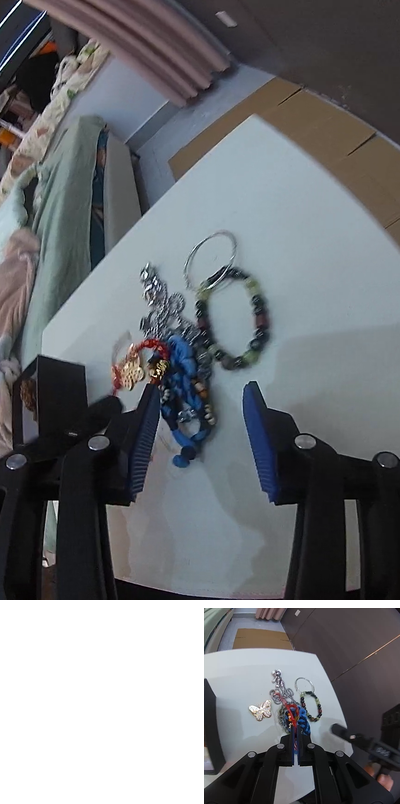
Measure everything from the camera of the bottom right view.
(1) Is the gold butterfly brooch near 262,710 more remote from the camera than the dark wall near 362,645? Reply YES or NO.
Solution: NO
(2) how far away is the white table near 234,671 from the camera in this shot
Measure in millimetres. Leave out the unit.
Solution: 140
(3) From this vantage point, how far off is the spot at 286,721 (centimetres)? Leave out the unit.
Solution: 16.1
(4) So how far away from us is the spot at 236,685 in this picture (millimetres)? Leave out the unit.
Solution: 138
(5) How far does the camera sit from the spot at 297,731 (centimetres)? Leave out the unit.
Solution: 11.3
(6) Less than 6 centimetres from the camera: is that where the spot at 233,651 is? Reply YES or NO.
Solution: NO
